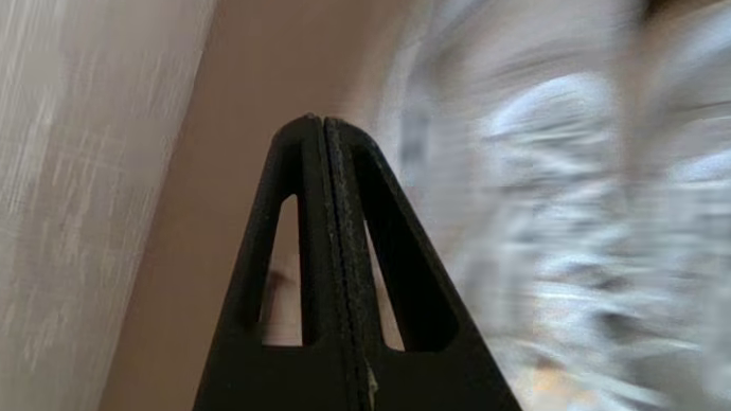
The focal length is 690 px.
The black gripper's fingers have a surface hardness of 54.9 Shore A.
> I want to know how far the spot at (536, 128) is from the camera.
24.8 cm
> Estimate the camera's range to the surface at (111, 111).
29.3 cm
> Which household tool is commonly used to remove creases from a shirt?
A clothes iron
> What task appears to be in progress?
Unclear; possibly approaching wrapped items
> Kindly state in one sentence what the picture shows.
The picture shows a closed black gripper in front of a brown surface, with blurred, shiny, plastic-like material on the right.
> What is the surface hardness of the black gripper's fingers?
54.9 Shore A
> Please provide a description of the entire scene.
A black gripper with two slotted fingers pressed together points upward from the bottom of the view. To its right are blurred, shiny, whitish items that resemble crinkled clear plastic. To its left are a plain brown surface and a pale, streaked surface.
